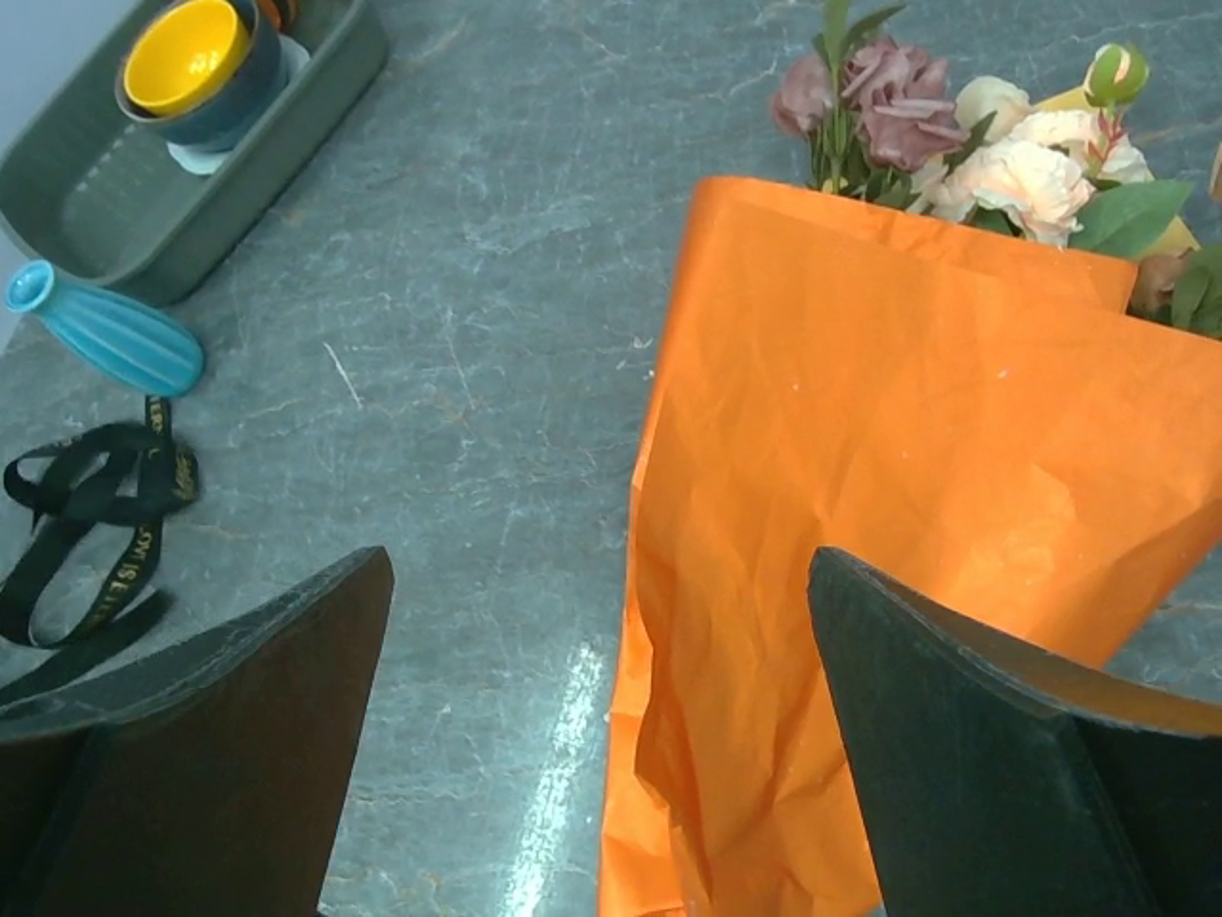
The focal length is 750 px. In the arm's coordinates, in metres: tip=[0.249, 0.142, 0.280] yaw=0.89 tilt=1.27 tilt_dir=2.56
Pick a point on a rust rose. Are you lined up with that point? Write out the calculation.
Rust rose: at (892, 85)
Going straight down, the gripper lands at: (724, 661)
Error right in the picture ≈ 0.101 m
Error up in the picture ≈ 0.265 m
Picture right, in the arm's axes = (cos(yaw), sin(yaw)) = (cos(0.89), sin(0.89)) = (0.629, 0.777)
Picture up, in the arm's axes = (-sin(yaw), cos(yaw)) = (-0.777, 0.629)
Move = error right × picture right + error up × picture up = 0.101 × (0.629, 0.777) + 0.265 × (-0.777, 0.629) = (-0.142, 0.245) m
Goal = tip + move = (0.249, 0.142) + (-0.142, 0.245) = (0.107, 0.387) m
Length of the move = √((-0.142)² + 0.245²) = 0.283 m
Lined up (within 0.02 m)? 0.283 ≥ 0.02, so no
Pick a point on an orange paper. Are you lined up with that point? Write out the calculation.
Orange paper: at (927, 396)
Going straight down, the gripper lands at: (724, 661)
Error right in the picture ≈ 0.090 m
Error up in the picture ≈ 0.101 m
Picture right, in the arm's axes = (cos(yaw), sin(yaw)) = (cos(0.89), sin(0.89)) = (0.629, 0.777)
Picture up, in the arm's axes = (-sin(yaw), cos(yaw)) = (-0.777, 0.629)
Move = error right × picture right + error up × picture up = 0.090 × (0.629, 0.777) + 0.101 × (-0.777, 0.629) = (-0.022, 0.133) m
Goal = tip + move = (0.249, 0.142) + (-0.022, 0.133) = (0.227, 0.275) m
Length of the move = √((-0.022)² + 0.133²) = 0.135 m
Lined up (within 0.02 m)? 0.135 ≥ 0.02, so no
